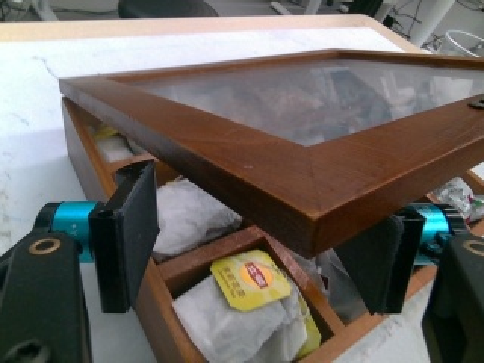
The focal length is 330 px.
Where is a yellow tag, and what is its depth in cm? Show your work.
Position in the image: (253, 283)
Endpoints: (239, 254), (264, 305)
Apparent size = sqrt((264 - 239)^2 + (305 - 254)^2) = 57 px
Actual size ≈ 2.5 cm
Distance = focal length * actual size / apparent size = 330 * 2.5 / 57 = 14.5 cm
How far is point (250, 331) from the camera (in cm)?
13.5
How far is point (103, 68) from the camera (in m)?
0.318
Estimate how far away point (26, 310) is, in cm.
5.2
